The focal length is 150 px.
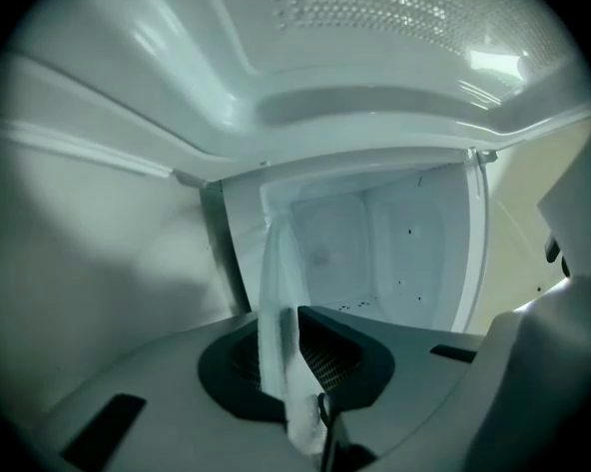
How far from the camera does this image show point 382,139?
6.8 cm

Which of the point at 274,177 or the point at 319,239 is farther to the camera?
the point at 319,239

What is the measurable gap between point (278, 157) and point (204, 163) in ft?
0.127

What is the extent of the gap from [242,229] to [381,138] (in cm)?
10.5

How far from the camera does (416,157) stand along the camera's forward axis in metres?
0.084

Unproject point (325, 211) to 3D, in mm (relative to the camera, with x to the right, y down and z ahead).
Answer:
(71, -58, 343)

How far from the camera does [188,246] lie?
8.5 cm

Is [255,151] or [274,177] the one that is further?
[274,177]

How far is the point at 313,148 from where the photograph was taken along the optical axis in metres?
0.073

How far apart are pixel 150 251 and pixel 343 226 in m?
0.349

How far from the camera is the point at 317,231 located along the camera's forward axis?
351 mm

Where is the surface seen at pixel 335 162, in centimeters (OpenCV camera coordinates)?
(2.6, -4.8, 9.0)

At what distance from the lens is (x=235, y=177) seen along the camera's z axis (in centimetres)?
9.6

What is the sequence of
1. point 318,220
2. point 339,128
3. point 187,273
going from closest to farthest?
point 339,128 < point 187,273 < point 318,220

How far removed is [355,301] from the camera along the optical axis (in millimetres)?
357

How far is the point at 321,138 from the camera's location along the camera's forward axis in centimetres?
6.5

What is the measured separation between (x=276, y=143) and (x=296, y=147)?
0.039 ft
